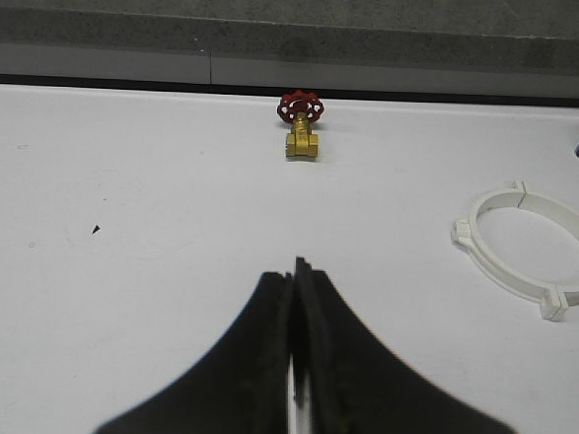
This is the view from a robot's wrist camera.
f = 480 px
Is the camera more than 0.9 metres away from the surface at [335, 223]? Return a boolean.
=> False
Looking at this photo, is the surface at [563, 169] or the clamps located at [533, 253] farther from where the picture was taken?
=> The surface at [563, 169].
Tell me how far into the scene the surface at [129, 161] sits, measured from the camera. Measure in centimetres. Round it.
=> Around 49 centimetres.
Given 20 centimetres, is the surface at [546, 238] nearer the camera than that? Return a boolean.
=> False
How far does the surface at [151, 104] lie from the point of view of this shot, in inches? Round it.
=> Around 22 inches.
